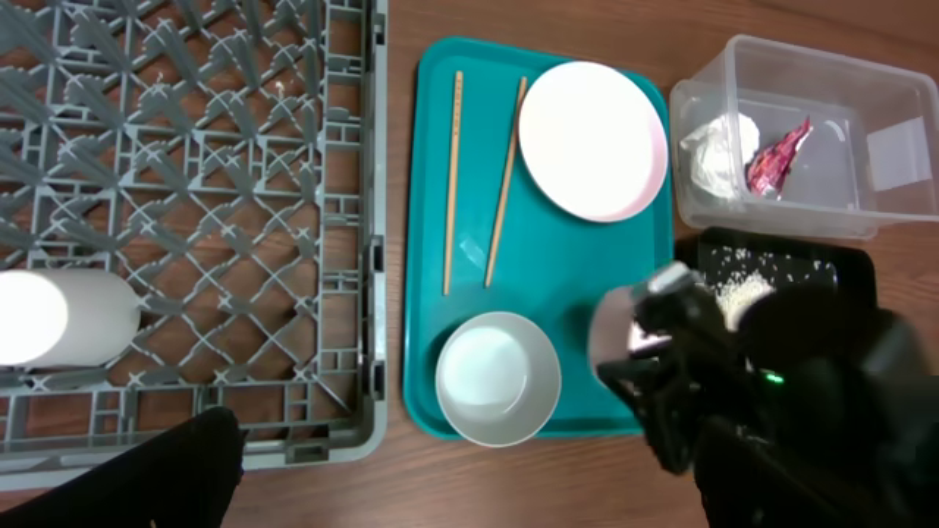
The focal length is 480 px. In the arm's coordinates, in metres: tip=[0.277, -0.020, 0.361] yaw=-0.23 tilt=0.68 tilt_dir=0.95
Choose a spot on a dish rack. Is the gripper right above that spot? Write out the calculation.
Dish rack: pixel (194, 125)
Where the gripper would land: (353, 364)
Gap right in the picture ≈ -0.148 m
Gap up in the picture ≈ 0.208 m
Picture right, in the arm's axes = (cos(yaw), sin(yaw)) = (cos(-0.23), sin(-0.23)) = (0.974, -0.228)
Picture up, in the arm's axes = (-sin(yaw), cos(yaw)) = (0.228, 0.974)
Move = gap right × picture right + gap up × picture up = -0.148 × (0.974, -0.228) + 0.208 × (0.228, 0.974) = (-0.097, 0.236) m
Target = tip + move = (0.277, -0.020) + (-0.097, 0.236) = (0.180, 0.216) m
Distance to move = √((-0.097)² + 0.236²) = 0.255 m
Lined up (within 0.02 m)? 0.255 ≥ 0.02, so no
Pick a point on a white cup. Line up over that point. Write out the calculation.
White cup: pixel (69, 310)
Where the gripper would land: (353, 364)
Gap right in the picture ≈ -0.183 m
Gap up in the picture ≈ 0.037 m
Picture right, in the arm's axes = (cos(yaw), sin(yaw)) = (cos(-0.23), sin(-0.23)) = (0.974, -0.228)
Picture up, in the arm's axes = (-sin(yaw), cos(yaw)) = (0.228, 0.974)
Move = gap right × picture right + gap up × picture up = -0.183 × (0.974, -0.228) + 0.037 × (0.228, 0.974) = (-0.170, 0.078) m
Target = tip + move = (0.277, -0.020) + (-0.170, 0.078) = (0.107, 0.058) m
Distance to move = √((-0.170)² + 0.078²) = 0.187 m
Already lined up (within 0.02 m)? 0.187 ≥ 0.02, so no
